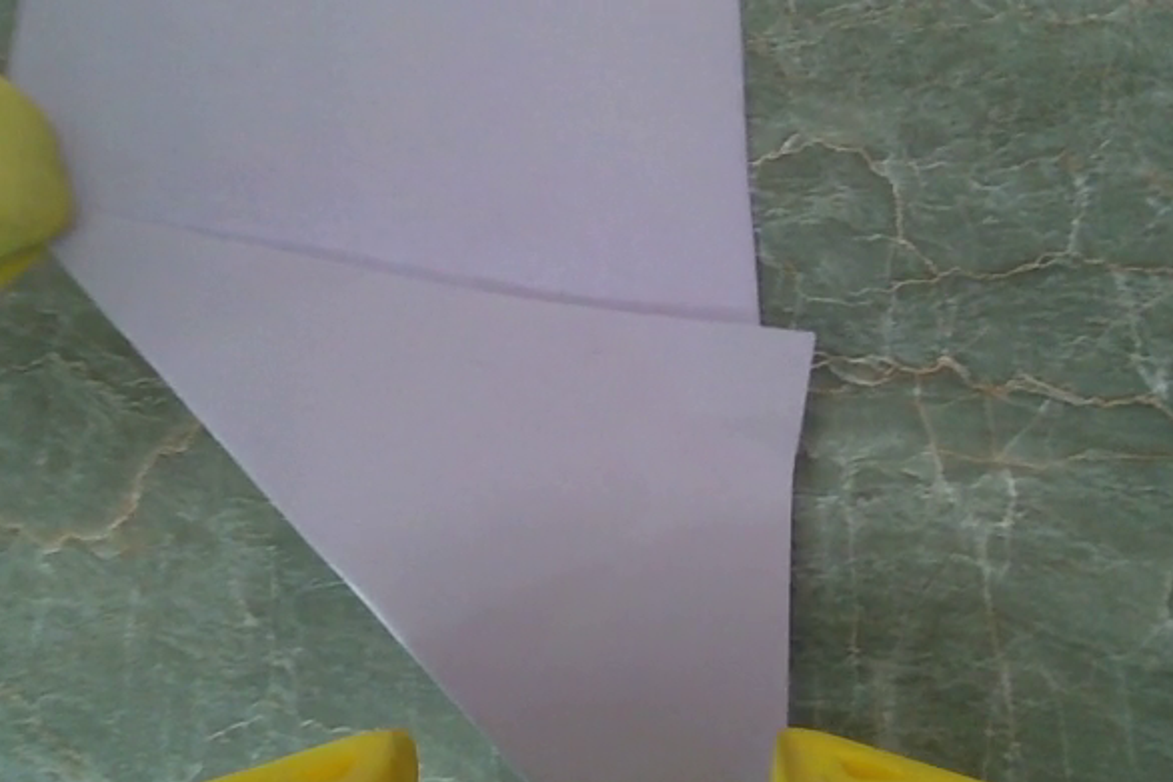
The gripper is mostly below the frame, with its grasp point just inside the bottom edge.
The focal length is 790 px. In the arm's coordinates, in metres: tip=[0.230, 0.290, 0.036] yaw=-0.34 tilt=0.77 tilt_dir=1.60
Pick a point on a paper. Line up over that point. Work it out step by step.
Paper: at (541, 471)
Going straight down, the gripper lands at: (641, 752)
Error right in the image ~ -0.015 m
Error up in the image ~ 0.042 m
Image right, in the arm's axes = (cos(yaw), sin(yaw)) = (cos(-0.34), sin(-0.34)) = (0.943, -0.333)
Image up, in the arm's axes = (-sin(yaw), cos(yaw)) = (0.333, 0.943)
Move = error right * image right + error up * image up = -0.015 * (0.943, -0.333) + 0.042 * (0.333, 0.943) = (0.000, 0.045) m
New position = tip + move = (0.230, 0.290) + (0.000, 0.045) = (0.230, 0.335) m
Distance to move = sqrt(0.000**2 + 0.045**2) = 0.045 m
Lined up already (within 0.02 m)? 0.045 >= 0.02, so no
